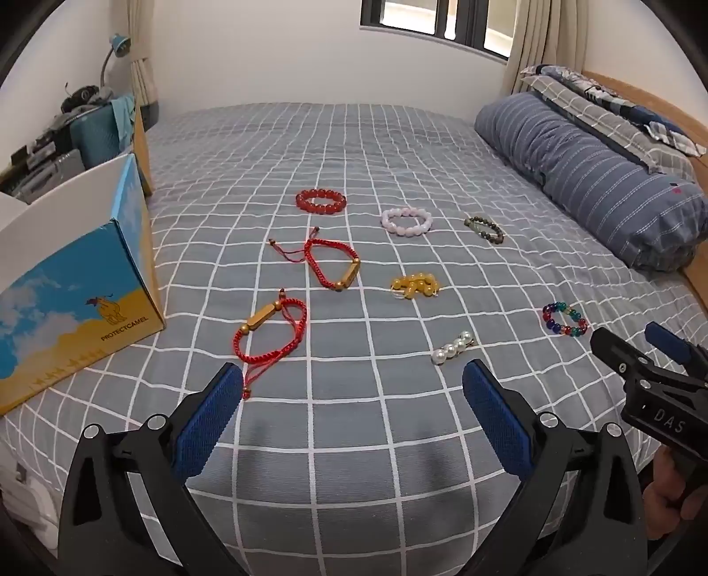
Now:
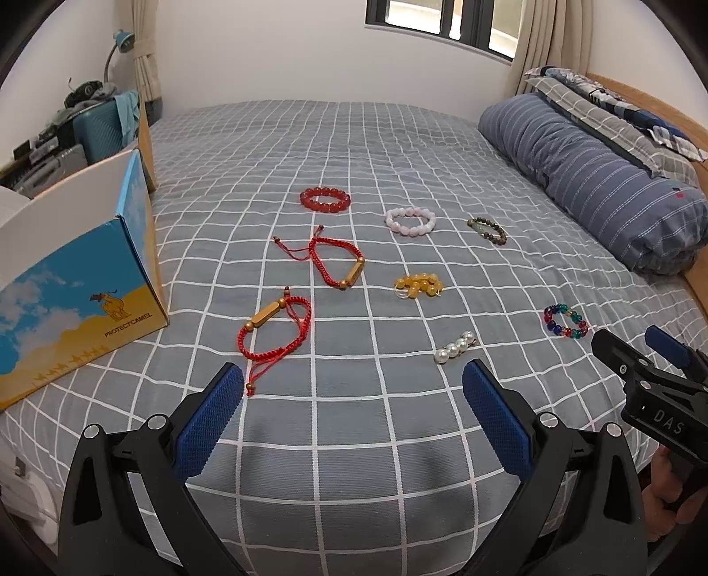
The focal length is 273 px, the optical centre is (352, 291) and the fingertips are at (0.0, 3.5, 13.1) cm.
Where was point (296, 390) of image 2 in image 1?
[292, 392]
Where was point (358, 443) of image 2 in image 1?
[355, 446]
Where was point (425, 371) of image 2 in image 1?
[422, 372]
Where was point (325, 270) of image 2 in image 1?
[321, 271]
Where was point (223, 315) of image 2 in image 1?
[219, 318]
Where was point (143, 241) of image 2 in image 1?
[139, 244]
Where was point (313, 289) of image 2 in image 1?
[309, 291]
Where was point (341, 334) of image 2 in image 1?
[337, 335]
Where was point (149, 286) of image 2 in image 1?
[145, 289]
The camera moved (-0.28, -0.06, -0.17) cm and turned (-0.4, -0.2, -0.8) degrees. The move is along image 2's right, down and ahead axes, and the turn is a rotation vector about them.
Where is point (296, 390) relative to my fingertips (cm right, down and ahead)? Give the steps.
Same point in image 1: (292, 392)
Lens distortion: small
Without the rotation = (292, 392) rotated by (0.4, 0.2, 0.8) degrees = (292, 389)
Parallax in x = 292 - 296 = -4 px, too small to triangulate
Depth ≈ 18.1 cm
Right of the camera ≈ -4.0 cm
Down from the camera ≈ 7.0 cm
From the fingertips = (right, down, depth) - fingertips = (-4.0, 7.0, 18.1) - (0.0, 3.5, 13.1) = (-4.0, 3.5, 5.0) cm
Between the fingers? no
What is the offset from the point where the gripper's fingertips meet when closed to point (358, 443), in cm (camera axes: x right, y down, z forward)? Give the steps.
Same point in image 1: (355, 446)
Lens distortion: too large to triangulate
Depth ≈ 15.4 cm
Right of the camera ≈ 0.4 cm
Down from the camera ≈ 9.7 cm
From the fingertips = (right, down, depth) - fingertips = (0.4, 9.7, 15.4) - (0.0, 3.5, 13.1) = (0.4, 6.2, 2.3) cm
Between the fingers? no
